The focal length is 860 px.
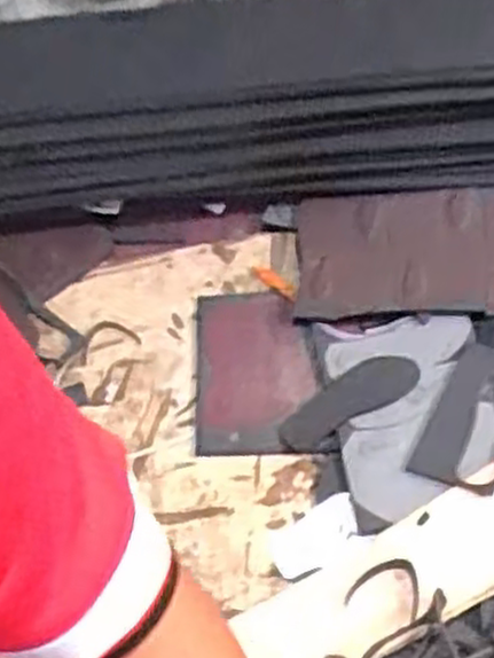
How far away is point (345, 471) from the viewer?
138.9 cm

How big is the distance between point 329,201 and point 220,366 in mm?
371

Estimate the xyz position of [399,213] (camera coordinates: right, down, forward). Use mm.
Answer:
(279, -207, 1576)

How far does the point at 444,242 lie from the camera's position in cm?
152.1

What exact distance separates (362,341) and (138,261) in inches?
19.53

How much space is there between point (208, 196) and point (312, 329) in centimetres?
35.6

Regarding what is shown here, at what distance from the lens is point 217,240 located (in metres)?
1.74

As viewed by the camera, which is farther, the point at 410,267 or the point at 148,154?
the point at 148,154

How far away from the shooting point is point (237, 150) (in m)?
1.66

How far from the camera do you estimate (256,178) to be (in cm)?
167.7

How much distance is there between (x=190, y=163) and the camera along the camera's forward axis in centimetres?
169.4

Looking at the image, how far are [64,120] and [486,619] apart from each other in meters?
1.17

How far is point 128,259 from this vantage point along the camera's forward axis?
1740 millimetres

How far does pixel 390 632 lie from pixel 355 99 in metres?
0.90

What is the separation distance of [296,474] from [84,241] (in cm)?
67.0

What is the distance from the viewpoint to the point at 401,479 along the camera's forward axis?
133.8 centimetres

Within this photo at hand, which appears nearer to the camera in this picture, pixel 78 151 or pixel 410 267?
pixel 410 267

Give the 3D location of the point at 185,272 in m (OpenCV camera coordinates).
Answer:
(-0.115, -0.105, 1.710)

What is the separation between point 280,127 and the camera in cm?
161.2

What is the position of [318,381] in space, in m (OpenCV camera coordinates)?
(0.125, 0.092, 1.496)
